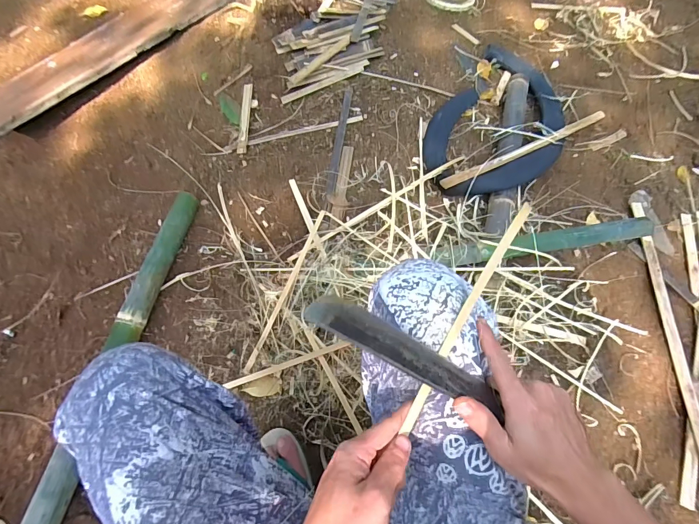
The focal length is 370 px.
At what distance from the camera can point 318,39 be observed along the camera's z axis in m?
1.105

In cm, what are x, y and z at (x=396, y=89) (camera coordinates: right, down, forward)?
(13.9, -51.3, 111.2)

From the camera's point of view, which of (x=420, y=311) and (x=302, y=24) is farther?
(x=302, y=24)

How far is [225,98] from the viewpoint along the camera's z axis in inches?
43.90

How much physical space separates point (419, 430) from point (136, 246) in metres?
0.842

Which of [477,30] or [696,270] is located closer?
[696,270]

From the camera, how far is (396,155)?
1.038 meters

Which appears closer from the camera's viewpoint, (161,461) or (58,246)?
(161,461)

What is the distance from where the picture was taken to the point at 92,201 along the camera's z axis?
3.247 feet

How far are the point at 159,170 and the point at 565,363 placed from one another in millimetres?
1108

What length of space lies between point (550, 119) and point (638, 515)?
109.4cm

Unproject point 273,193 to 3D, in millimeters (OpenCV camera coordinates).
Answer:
(-200, -179, 977)

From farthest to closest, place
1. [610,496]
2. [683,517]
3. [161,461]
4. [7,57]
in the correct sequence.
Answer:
[7,57], [683,517], [161,461], [610,496]

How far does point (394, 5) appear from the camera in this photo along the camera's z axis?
51.64 inches

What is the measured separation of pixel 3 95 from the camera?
111.0 cm

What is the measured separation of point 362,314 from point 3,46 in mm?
1773

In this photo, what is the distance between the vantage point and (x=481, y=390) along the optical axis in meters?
0.360

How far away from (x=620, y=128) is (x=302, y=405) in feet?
4.002

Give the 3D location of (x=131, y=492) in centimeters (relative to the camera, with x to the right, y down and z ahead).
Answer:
(-19.9, 21.1, 34.2)

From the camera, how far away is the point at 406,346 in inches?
13.13

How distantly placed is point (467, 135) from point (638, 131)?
21.23 inches

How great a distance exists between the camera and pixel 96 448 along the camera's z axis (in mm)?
344

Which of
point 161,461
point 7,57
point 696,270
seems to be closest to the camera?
point 161,461
